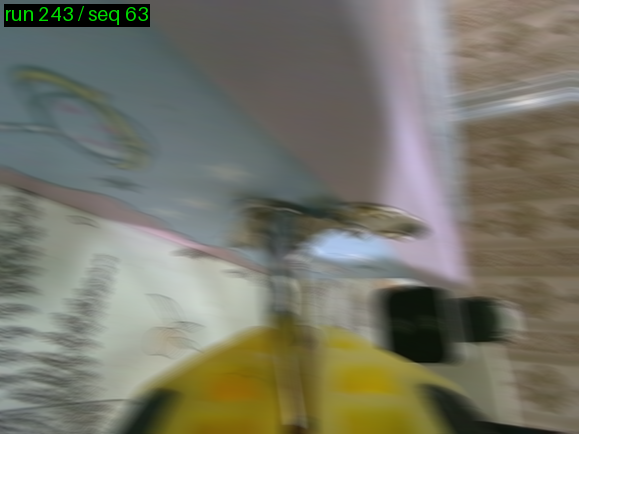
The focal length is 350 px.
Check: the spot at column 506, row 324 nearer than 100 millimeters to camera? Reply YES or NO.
NO

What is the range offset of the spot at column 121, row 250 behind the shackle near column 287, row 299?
29 millimeters

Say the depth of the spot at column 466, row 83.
699 millimeters

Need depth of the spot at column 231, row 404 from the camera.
60 millimeters

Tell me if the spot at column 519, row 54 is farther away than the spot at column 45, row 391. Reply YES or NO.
YES

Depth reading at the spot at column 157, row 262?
99 millimeters

